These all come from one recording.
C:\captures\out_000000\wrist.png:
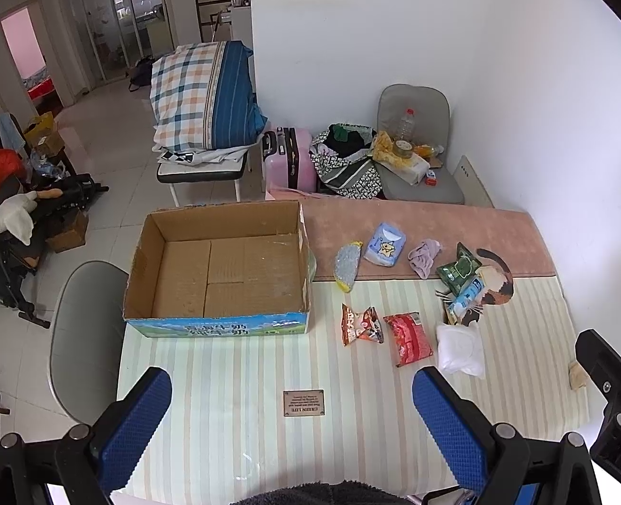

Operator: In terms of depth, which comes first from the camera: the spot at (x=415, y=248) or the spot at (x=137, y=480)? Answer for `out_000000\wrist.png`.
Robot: the spot at (x=137, y=480)
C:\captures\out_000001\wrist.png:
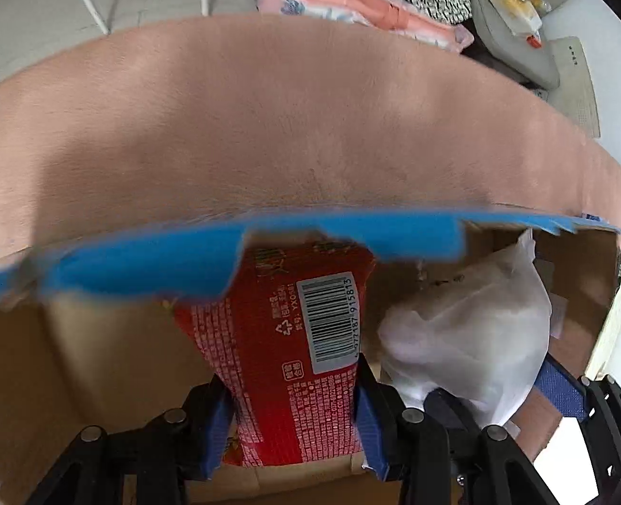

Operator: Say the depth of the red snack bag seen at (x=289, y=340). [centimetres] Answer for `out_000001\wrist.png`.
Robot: 8.9 cm
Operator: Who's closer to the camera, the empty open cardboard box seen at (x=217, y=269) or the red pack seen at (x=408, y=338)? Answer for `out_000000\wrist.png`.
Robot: the red pack
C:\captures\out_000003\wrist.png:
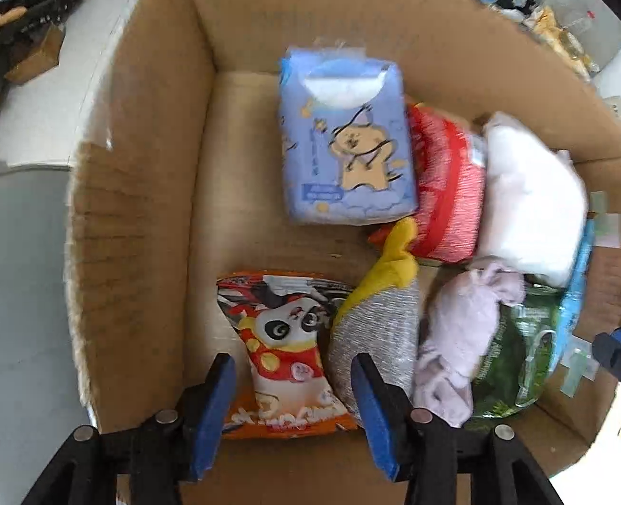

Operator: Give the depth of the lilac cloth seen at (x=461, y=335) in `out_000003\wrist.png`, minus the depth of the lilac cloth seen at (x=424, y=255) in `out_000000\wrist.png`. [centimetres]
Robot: -46.9 cm
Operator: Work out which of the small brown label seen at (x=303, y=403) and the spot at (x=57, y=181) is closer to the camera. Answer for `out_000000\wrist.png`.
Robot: the small brown label seen at (x=303, y=403)
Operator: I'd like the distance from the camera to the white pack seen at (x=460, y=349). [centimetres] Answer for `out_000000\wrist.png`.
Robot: 48.9 cm
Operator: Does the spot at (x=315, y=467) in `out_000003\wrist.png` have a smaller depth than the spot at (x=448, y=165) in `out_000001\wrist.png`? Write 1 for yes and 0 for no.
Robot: 1
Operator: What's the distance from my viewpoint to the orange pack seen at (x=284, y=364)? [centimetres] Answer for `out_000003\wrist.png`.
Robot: 13.3 cm
